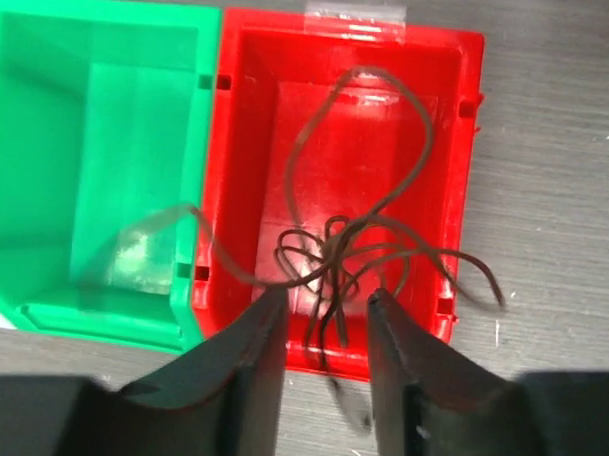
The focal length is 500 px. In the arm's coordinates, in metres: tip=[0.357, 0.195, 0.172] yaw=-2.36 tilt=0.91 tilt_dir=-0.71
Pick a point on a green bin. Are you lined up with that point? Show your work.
Green bin: pixel (96, 66)
Spot straight below the gripper: (355, 275)
Gap right in the picture ~ -0.162 m
Gap up in the picture ~ 0.132 m
Picture right, in the arm's axes = (cos(yaw), sin(yaw)) = (cos(-2.36), sin(-2.36)) = (-0.710, -0.704)
Picture up, in the arm's axes = (-sin(yaw), cos(yaw)) = (0.704, -0.710)
Move = gap right * picture right + gap up * picture up = -0.162 * (-0.710, -0.704) + 0.132 * (0.704, -0.710) = (0.208, 0.020) m
New position = tip + move = (0.357, 0.195) + (0.208, 0.020) = (0.565, 0.215) m
Length of the move = sqrt(0.208**2 + 0.020**2) = 0.209 m
Lined up (within 0.02 m)? 0.209 >= 0.02, so no
